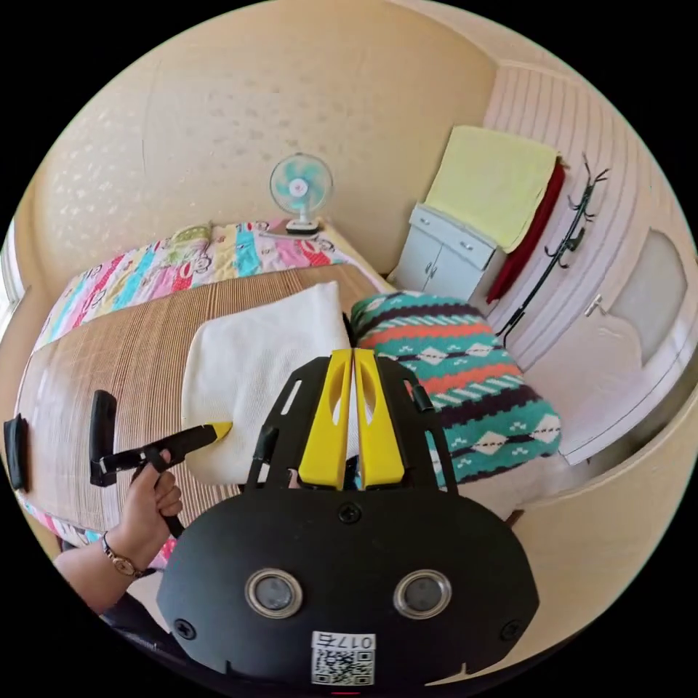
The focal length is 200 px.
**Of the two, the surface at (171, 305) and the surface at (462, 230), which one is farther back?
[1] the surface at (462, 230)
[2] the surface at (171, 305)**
1

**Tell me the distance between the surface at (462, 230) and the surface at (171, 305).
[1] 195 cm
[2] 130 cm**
1

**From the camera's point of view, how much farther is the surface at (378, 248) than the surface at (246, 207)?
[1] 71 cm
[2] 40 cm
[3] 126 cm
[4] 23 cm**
1

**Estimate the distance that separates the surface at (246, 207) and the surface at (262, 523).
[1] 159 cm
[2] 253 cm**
1

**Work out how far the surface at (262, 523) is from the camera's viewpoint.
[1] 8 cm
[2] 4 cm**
2

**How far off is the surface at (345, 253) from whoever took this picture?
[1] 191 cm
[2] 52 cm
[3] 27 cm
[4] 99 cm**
4

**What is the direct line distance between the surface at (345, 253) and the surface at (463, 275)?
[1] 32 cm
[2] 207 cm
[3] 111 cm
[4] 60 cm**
3

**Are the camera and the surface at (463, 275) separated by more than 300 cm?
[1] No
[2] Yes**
1

